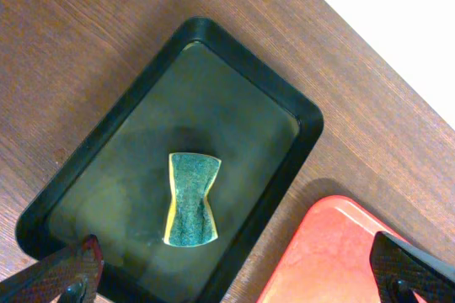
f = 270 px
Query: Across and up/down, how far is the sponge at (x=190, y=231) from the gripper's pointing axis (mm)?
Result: left: 47 millimeters, down: 115 millimeters
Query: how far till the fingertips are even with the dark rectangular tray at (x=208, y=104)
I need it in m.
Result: ~0.24 meters
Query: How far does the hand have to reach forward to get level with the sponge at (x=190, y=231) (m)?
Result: ~0.14 meters
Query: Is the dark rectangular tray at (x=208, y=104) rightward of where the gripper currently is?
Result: nope
